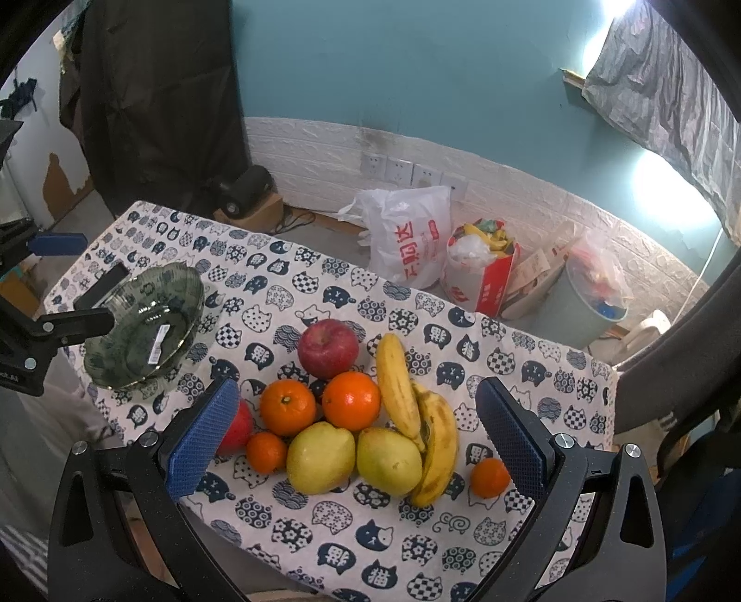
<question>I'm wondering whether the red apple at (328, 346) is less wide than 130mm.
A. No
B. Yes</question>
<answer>B.</answer>
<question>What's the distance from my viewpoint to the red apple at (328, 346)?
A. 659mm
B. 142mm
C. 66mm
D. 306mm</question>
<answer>D.</answer>
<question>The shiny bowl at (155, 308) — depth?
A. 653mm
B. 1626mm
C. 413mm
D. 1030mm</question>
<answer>C.</answer>
